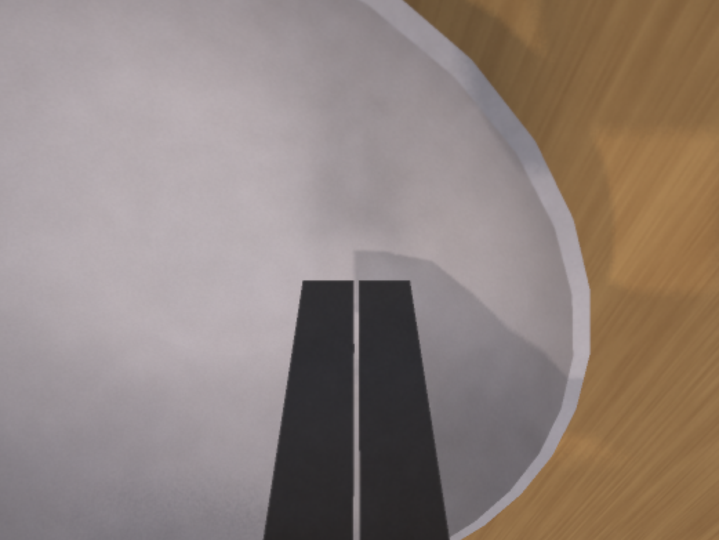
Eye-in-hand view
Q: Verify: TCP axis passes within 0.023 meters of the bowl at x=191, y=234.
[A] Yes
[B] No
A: [B]
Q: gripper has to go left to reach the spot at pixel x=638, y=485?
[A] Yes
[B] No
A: [B]
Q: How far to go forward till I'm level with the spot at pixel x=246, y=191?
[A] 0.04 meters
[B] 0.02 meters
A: [B]
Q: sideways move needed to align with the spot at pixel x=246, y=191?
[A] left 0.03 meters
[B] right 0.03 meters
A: [A]
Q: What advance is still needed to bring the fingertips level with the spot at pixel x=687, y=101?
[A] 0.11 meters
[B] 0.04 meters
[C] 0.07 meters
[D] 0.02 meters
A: [D]
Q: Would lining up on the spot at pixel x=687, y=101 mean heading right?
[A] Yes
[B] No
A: [A]
